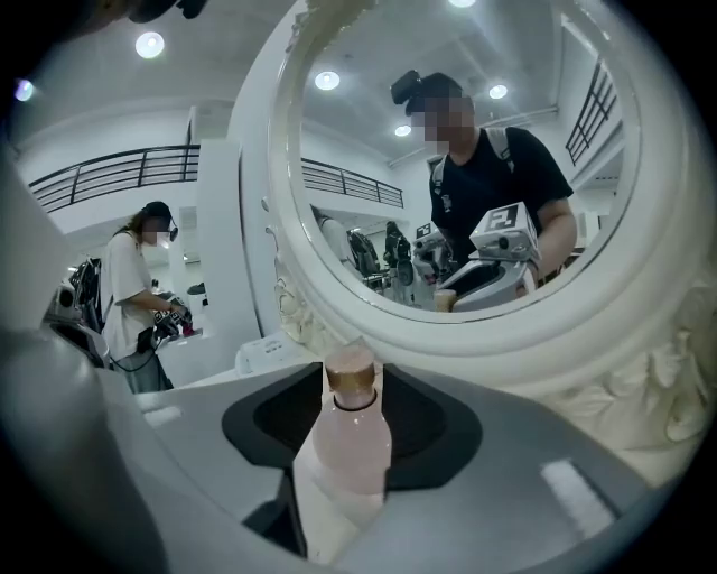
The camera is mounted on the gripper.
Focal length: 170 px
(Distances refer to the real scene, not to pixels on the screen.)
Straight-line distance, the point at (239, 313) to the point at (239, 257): 314 mm.
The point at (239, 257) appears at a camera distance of 832 mm.
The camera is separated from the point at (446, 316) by 142 mm.
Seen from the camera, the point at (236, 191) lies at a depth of 795 mm.
